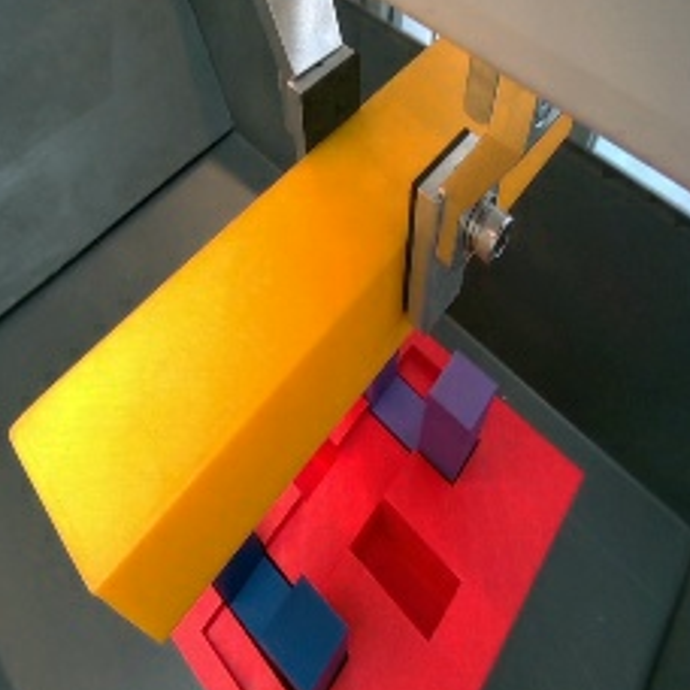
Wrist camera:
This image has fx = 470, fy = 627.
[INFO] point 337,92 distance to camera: 132 millimeters
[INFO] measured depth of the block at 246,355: 103 millimeters
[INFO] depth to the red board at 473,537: 296 millimeters
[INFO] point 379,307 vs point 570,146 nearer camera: point 379,307
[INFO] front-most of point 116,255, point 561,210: point 561,210
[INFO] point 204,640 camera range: 270 millimeters
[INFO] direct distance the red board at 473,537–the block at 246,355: 236 millimeters
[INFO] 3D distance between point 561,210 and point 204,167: 379 millimeters
